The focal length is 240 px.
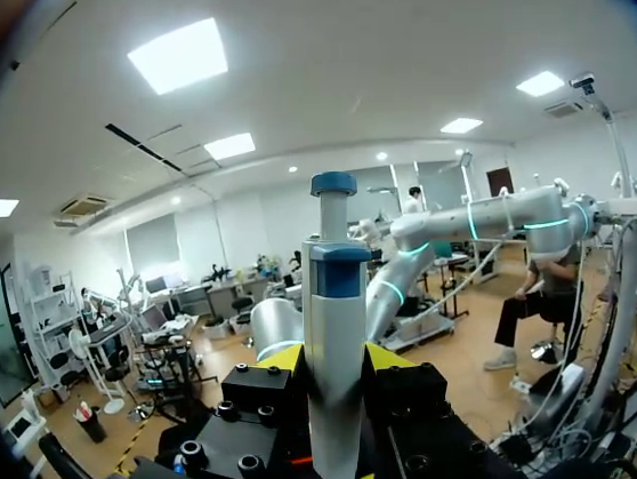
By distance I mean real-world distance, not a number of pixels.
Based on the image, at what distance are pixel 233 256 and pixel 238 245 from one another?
10.73 inches

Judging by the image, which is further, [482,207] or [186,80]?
[186,80]

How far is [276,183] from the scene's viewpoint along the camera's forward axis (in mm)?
5229

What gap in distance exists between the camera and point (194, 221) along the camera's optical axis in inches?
198.05

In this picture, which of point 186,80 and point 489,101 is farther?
point 489,101

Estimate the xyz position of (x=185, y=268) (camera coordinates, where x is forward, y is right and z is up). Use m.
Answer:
(4.981, -3.082, -0.614)

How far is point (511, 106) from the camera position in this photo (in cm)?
237.8

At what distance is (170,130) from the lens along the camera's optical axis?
1.956 m

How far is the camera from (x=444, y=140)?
410.6 centimetres

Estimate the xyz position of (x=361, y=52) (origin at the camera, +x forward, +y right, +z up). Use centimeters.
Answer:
(150.8, 31.5, 152.7)

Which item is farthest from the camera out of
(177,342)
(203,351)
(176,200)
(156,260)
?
(156,260)

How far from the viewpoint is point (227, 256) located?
5102mm

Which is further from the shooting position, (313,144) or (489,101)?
(313,144)

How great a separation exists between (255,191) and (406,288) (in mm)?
5024

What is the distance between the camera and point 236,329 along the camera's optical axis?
133.71 inches

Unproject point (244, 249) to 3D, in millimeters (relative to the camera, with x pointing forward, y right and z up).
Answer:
(5151, -1615, -213)

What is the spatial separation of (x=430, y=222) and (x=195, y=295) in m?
5.399

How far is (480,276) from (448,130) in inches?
102.94

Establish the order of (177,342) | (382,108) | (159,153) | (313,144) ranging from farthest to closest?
(313,144), (382,108), (159,153), (177,342)

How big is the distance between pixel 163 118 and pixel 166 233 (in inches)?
162.08

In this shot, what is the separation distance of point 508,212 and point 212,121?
8.386ft

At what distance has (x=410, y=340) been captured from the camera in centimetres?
205.2

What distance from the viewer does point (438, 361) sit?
172.9 cm
